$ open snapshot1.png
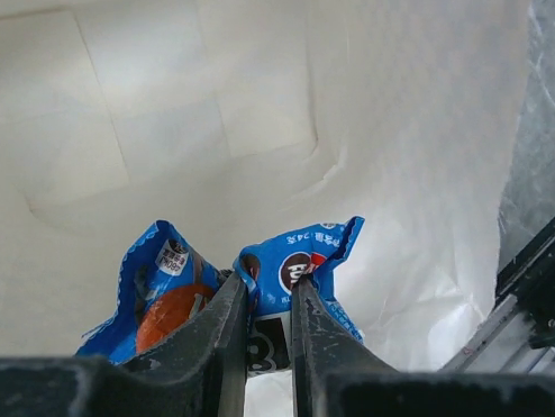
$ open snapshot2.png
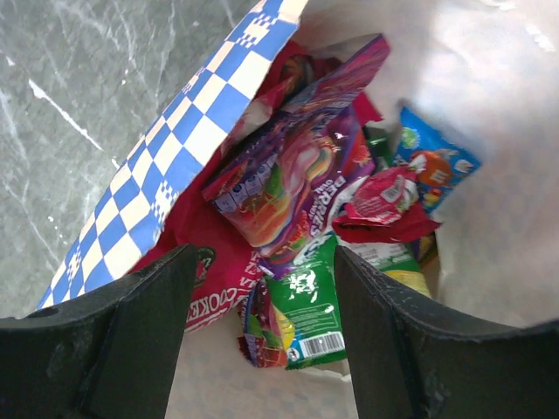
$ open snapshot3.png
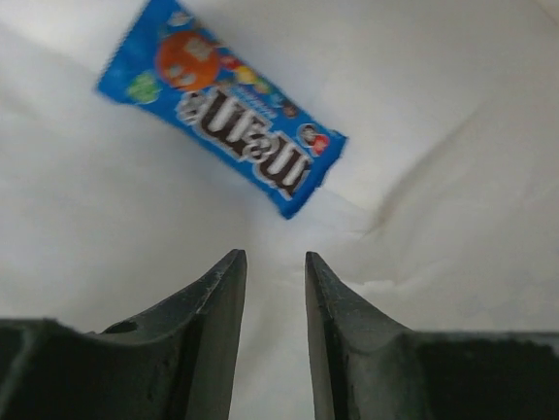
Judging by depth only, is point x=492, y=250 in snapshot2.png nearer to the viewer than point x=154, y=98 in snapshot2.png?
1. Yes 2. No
1
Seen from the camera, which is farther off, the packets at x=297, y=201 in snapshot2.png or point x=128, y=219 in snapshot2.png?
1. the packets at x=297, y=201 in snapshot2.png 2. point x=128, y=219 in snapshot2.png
1
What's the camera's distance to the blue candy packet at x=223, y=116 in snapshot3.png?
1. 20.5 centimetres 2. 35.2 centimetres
1
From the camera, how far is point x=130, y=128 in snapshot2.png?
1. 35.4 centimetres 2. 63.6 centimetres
1
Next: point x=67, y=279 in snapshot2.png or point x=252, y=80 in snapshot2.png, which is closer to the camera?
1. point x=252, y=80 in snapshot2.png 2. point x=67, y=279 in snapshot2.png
1
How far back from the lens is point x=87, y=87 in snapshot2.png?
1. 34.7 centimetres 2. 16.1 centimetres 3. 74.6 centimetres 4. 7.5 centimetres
1
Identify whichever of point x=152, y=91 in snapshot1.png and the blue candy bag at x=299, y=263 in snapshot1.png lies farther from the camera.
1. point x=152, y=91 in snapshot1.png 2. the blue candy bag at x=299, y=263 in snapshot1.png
1
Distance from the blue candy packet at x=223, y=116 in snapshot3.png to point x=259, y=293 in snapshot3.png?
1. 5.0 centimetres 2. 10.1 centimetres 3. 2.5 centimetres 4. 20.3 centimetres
2
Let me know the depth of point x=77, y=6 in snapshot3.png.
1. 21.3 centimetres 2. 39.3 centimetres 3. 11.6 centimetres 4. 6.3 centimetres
1
